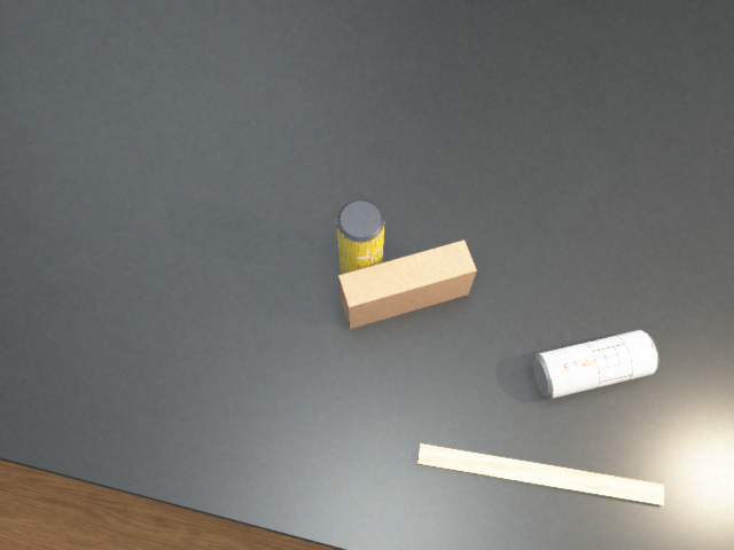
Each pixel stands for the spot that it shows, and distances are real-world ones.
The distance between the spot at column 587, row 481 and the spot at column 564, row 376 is 12 cm.
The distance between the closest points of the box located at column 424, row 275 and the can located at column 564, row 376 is 11 cm.
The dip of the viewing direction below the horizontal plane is 67°.
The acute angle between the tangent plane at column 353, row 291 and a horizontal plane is 0°.
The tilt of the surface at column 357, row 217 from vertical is 90°.
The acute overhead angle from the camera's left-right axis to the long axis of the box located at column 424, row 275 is 17°.
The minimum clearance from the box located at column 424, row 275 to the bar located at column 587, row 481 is 16 cm.
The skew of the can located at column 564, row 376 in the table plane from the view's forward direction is 76°.
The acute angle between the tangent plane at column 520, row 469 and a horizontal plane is 0°.
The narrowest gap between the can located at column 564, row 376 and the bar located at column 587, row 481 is 7 cm.
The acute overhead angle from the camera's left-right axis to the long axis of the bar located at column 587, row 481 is 9°.
